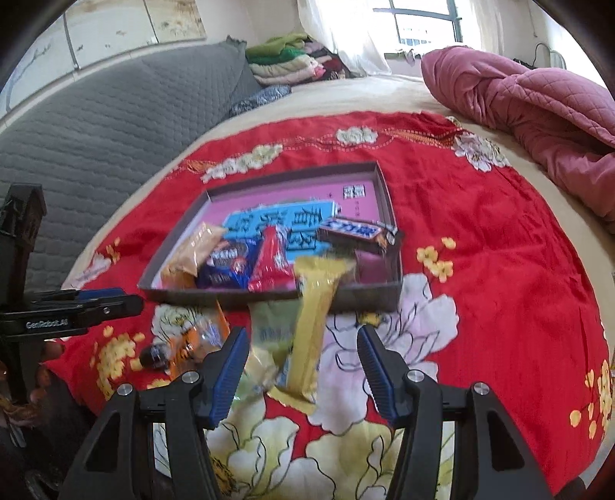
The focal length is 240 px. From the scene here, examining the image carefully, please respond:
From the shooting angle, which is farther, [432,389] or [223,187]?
[223,187]

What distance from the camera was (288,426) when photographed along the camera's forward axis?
0.14m

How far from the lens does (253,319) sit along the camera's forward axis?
0.681ft

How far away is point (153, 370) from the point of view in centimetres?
19.4

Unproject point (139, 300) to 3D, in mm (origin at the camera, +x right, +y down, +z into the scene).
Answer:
(-143, 27, 166)

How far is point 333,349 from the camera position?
0.18m

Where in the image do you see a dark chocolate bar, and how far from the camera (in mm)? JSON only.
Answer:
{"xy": [354, 231], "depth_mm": 196}

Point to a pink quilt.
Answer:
(538, 104)

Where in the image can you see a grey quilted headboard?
(96, 135)

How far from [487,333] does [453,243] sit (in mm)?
111

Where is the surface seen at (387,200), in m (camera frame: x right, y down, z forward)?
(0.095, -0.078, 0.252)

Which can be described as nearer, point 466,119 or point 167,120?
point 466,119

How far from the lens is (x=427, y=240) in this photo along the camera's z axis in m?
0.23

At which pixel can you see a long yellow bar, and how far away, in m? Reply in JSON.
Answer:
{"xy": [313, 327], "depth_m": 0.154}

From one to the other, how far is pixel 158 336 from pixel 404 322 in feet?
0.83

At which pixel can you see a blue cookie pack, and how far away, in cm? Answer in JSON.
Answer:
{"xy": [227, 265], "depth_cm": 23.8}

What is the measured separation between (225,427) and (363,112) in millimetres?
724

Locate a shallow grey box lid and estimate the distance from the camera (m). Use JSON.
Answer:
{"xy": [384, 192], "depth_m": 0.265}

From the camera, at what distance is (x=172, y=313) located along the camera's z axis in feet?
0.76

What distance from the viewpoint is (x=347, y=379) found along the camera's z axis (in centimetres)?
16.0

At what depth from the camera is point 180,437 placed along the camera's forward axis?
0.05m

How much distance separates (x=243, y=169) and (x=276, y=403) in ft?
1.49

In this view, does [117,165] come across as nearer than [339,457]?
No
